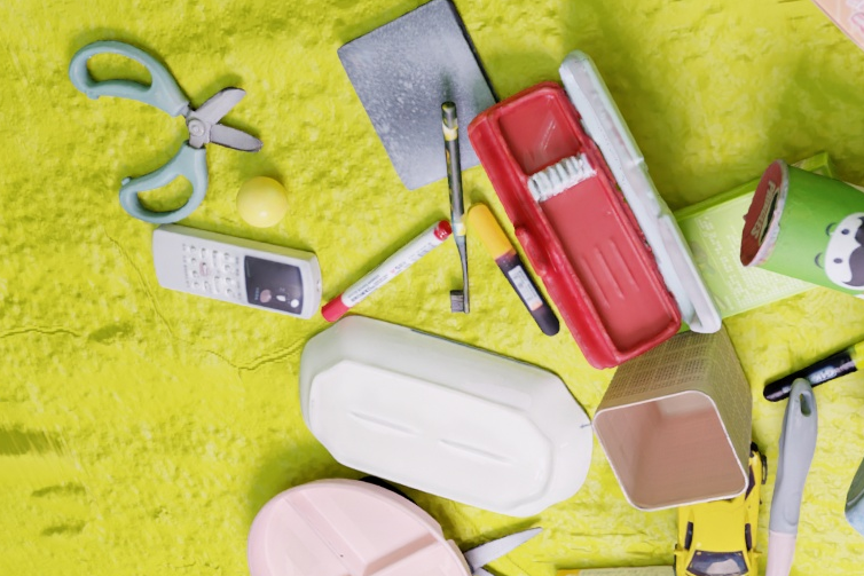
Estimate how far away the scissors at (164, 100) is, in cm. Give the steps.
Edge pixels: (107, 39), (180, 221)
Real size across the view ≈ 15.7 cm
Size in pixels = √((180 - 107)² + (221 - 39)²) = 196 px
Focal length ≈ 1050 px
Depth = focal length × real size / size in pixels = 1050 × 15.7 / 196 = 84.1 cm
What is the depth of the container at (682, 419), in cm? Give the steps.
Edge pixels: (672, 336), (672, 508)
Real size across the view ≈ 12.5 cm
Size in pixels = 508 - 336 = 172 px
Depth = focal length × real size / size in pixels = 1050 × 12.5 / 172 = 76.3 cm
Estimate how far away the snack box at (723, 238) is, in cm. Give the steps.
Edge pixels: (678, 224), (830, 161)
Real size across the view ≈ 11.6 cm
Size in pixels = √((830 - 678)² + (224 - 161)²) = 165 px
Depth = focal length × real size / size in pixels = 1050 × 11.6 / 165 = 73.8 cm
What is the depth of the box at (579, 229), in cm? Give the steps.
Edge pixels: (526, 90), (654, 347)
Real size across the view ≈ 19.0 cm
Size in pixels = √((654 - 526)² + (347 - 90)²) = 287 px
Depth = focal length × real size / size in pixels = 1050 × 19.0 / 287 = 69.5 cm
